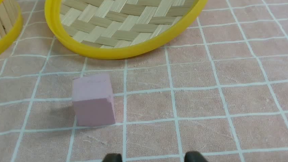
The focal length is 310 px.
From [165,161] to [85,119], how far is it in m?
0.08

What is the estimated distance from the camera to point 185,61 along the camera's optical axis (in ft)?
1.15

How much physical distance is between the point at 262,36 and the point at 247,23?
0.109 feet

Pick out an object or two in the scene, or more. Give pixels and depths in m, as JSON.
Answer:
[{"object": "pink cube", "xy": [93, 99], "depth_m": 0.264}]

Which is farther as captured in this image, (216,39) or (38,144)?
(216,39)

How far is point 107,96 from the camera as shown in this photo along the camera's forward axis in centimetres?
26.5

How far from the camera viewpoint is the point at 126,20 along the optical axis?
40.5cm

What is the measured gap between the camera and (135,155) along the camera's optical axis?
257 millimetres

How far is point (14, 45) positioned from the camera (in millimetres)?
404

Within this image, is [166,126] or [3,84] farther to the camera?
[3,84]

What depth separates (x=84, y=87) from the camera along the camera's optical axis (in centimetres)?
27.6

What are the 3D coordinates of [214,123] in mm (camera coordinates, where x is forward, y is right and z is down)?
(276, 64, 38)

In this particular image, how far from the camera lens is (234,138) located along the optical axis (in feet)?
0.86

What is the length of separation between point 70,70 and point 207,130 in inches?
6.84

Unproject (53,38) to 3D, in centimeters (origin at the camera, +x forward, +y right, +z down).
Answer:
(41.1, -12.0, -5.7)

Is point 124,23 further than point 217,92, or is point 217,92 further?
point 124,23

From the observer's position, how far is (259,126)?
0.27m

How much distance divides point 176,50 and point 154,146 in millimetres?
143
